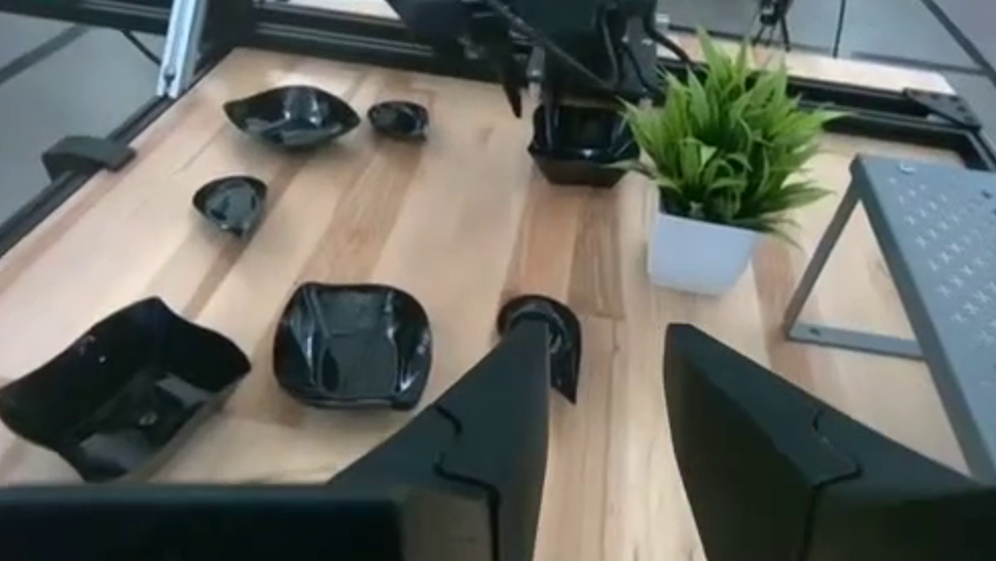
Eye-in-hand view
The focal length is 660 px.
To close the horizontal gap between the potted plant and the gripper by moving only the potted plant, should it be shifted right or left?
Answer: Left
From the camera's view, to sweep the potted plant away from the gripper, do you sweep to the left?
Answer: No
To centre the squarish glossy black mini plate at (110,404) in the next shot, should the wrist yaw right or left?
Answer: Left
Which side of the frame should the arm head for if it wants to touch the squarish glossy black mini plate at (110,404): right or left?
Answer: Left
